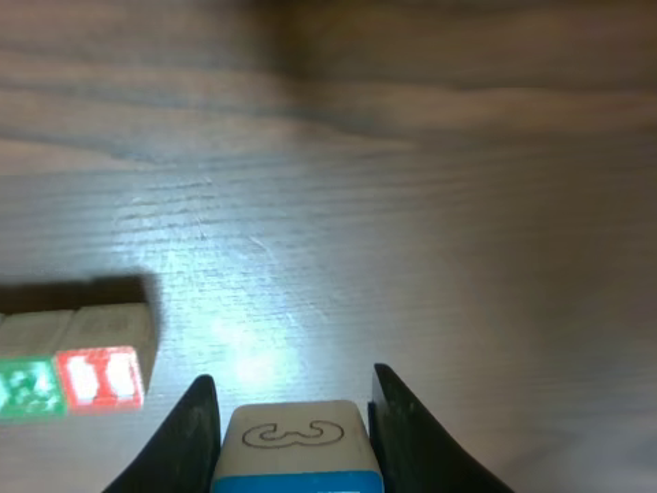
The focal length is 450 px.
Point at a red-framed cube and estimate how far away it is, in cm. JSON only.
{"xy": [99, 371], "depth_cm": 17.1}
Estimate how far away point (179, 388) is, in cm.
21.7
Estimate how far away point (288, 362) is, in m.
0.215
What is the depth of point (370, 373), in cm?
22.3
